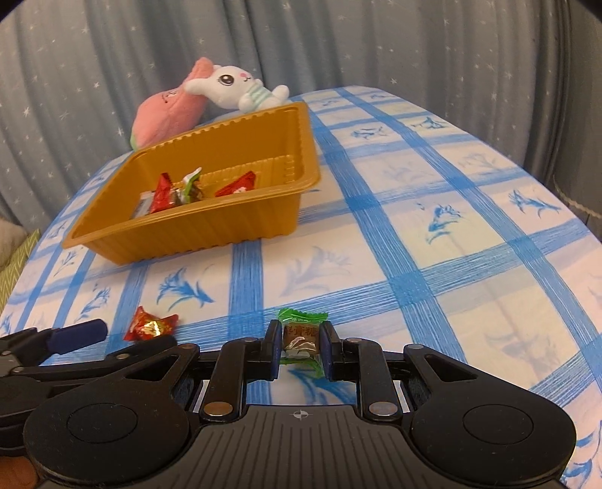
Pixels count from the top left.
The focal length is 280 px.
**How far is the blue-checked cloth seen at [432, 244] located from the red wrapped candy seen at [152, 325]?
A) 3cm
B) 12cm
C) 6cm
D) 22cm**
D)

**How far is the spot at pixel [255, 302] located from the green-wrapped candy seen at [301, 339]?
A) 5cm
B) 3cm
C) 2cm
D) 8cm**
D)

**How far is the spot at pixel [259, 65] located from the gold plastic tray seen at [195, 233]?
A) 63cm
B) 33cm**
A)

**How far is the spot at pixel [329, 363] located from the spot at pixel [133, 203]?
A) 35cm
B) 60cm**
A)

**How far is the spot at pixel [98, 80] located from the spot at pixel [114, 277]?
A) 70cm
B) 38cm
C) 21cm**
A)

**How far is the blue-checked cloth seen at [432, 244] from where the picture was taken?
A) 13cm
B) 21cm**
B)

**Estimate the distance between the camera and the spot at pixel [133, 203].
A) 62cm
B) 33cm**
B)

